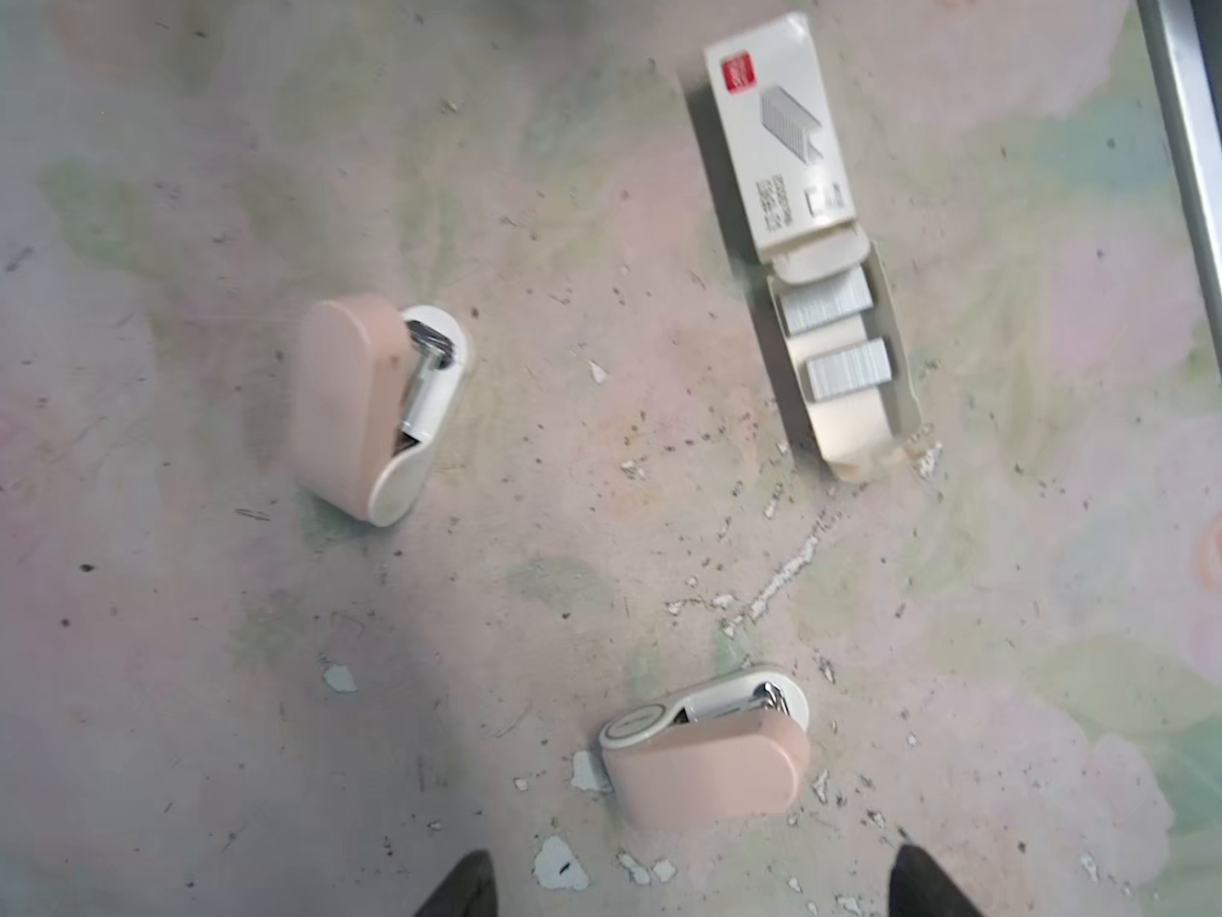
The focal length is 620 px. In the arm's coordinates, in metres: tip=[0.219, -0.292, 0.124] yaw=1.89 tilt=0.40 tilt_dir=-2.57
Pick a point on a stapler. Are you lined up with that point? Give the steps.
Stapler: at (384, 362)
Where the gripper would land: (719, 645)
Error right in the picture ≈ -0.086 m
Error up in the picture ≈ 0.083 m
Picture right, in the arm's axes = (cos(yaw), sin(yaw)) = (cos(1.89), sin(1.89)) = (-0.314, 0.949)
Picture up, in the arm's axes = (-sin(yaw), cos(yaw)) = (-0.949, -0.314)
Move = error right × picture right + error up × picture up = -0.086 × (-0.314, 0.949) + 0.083 × (-0.949, -0.314) = (-0.052, -0.108) m
Goal = tip + move = (0.219, -0.292) + (-0.052, -0.108) = (0.167, -0.400) m
Distance to move = √((-0.052)² + (-0.108)²) = 0.120 m
Lined up (within 0.02 m)? 0.120 ≥ 0.02, so no
